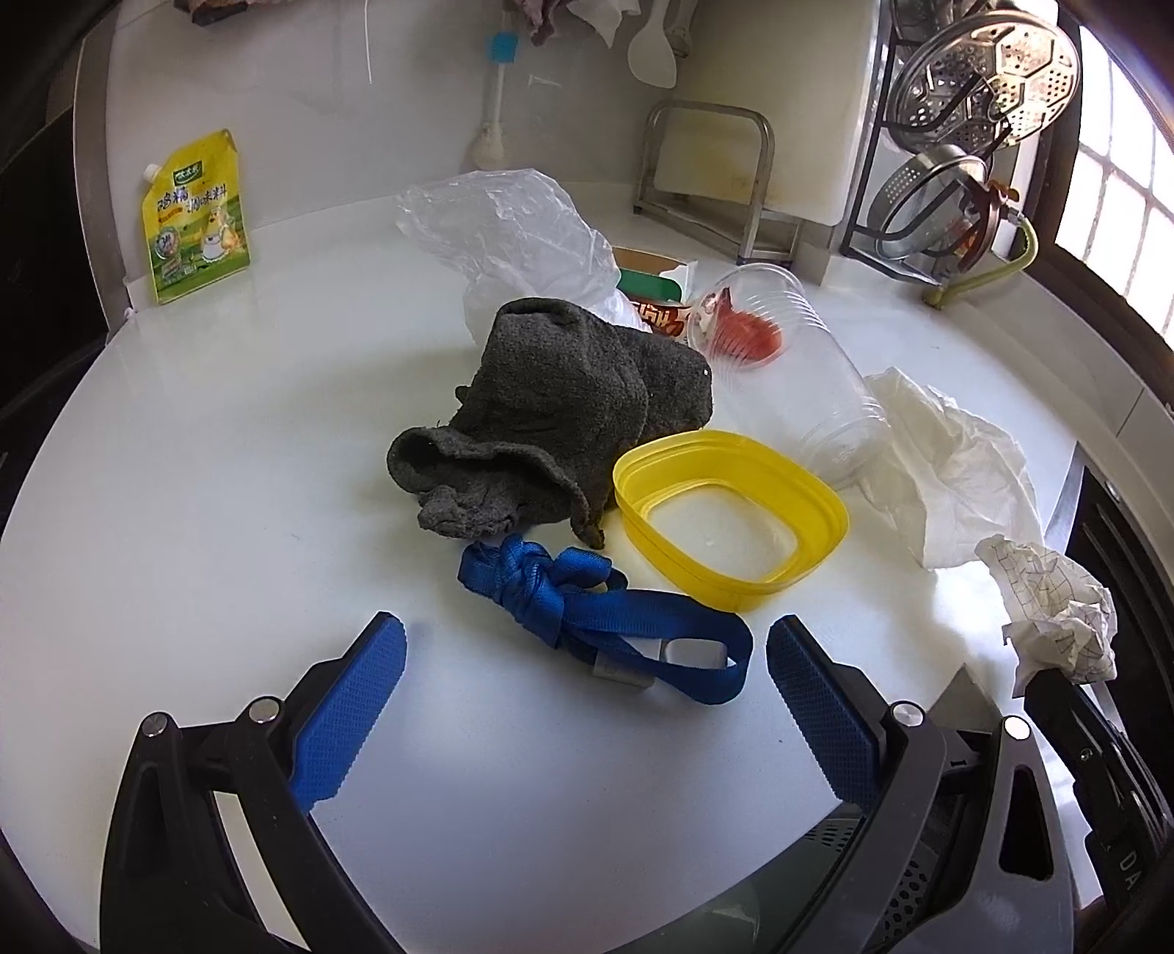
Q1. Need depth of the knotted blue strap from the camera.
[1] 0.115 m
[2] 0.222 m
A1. [1] 0.115 m

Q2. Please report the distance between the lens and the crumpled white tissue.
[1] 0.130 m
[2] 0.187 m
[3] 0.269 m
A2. [1] 0.130 m

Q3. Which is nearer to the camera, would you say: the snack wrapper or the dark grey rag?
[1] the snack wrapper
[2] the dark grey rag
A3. [2] the dark grey rag

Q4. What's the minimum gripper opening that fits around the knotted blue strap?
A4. 0.027 m

